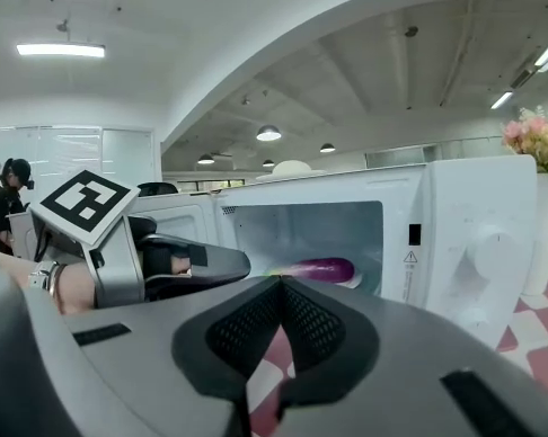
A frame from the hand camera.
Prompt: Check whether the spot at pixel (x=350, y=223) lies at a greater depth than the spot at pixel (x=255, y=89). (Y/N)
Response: N

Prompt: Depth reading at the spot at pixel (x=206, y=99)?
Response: Its depth is about 1636 millimetres.

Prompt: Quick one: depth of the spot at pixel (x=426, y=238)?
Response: It's 126 millimetres away.

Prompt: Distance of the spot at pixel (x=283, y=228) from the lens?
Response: I'd estimate 529 millimetres.

